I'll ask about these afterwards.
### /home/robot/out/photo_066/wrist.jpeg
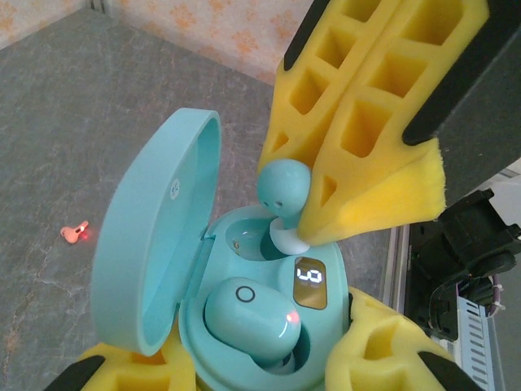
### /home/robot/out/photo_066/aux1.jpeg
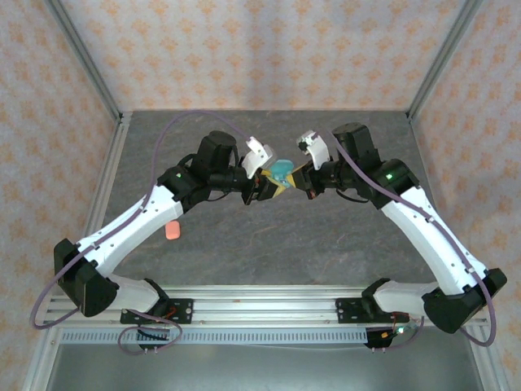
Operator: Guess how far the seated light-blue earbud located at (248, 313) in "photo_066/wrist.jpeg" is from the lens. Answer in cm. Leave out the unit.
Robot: 6.6
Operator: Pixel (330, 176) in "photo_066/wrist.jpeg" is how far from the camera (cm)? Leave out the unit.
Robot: 7.4
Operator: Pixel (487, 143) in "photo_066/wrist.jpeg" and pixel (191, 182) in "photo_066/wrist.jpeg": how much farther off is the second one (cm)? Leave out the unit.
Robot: 2.2
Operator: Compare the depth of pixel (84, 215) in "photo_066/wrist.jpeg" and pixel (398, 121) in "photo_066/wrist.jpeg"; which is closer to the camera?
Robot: pixel (398, 121) in "photo_066/wrist.jpeg"
